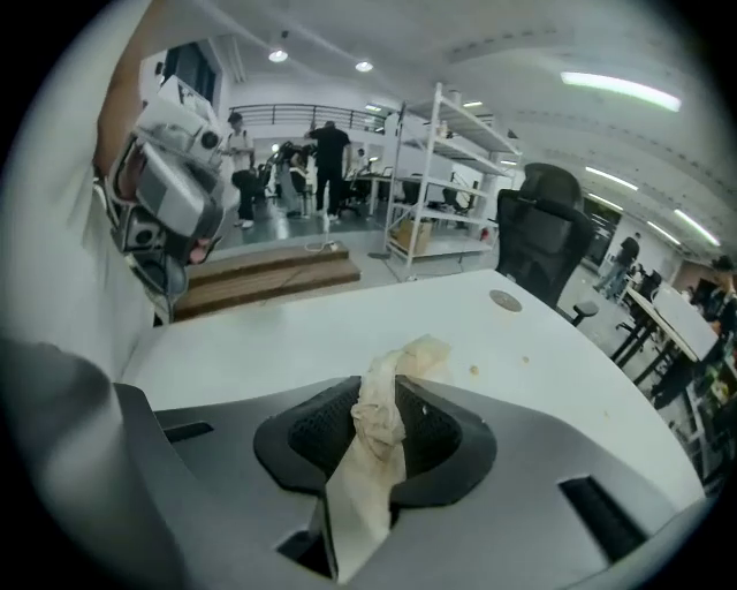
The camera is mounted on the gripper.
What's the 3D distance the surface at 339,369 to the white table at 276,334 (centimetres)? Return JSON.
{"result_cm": 7.4}

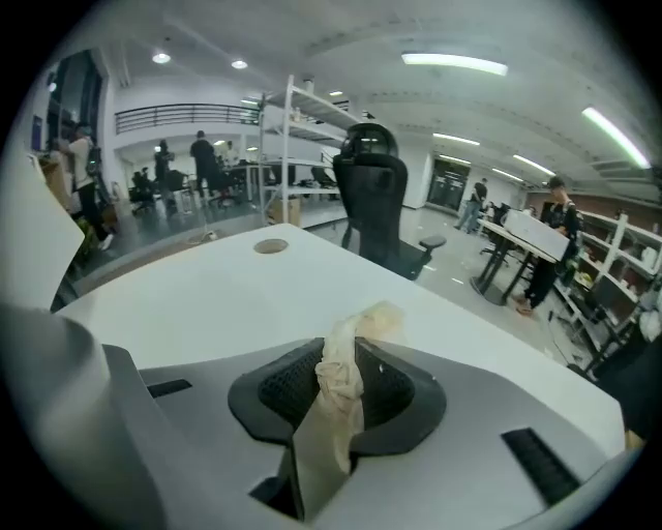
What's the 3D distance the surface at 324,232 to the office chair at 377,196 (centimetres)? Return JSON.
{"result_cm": 198.0}

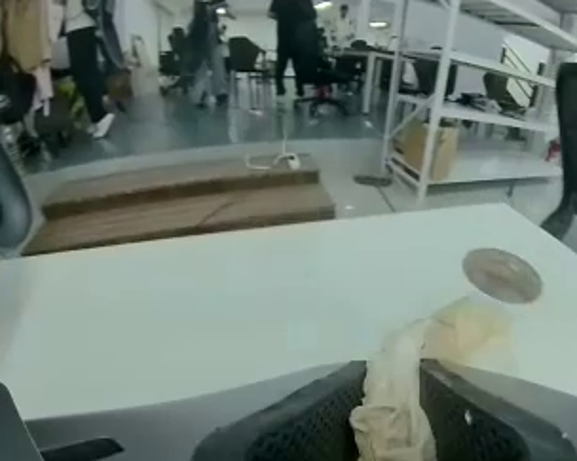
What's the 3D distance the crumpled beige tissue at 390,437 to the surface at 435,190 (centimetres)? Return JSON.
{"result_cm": 229.9}

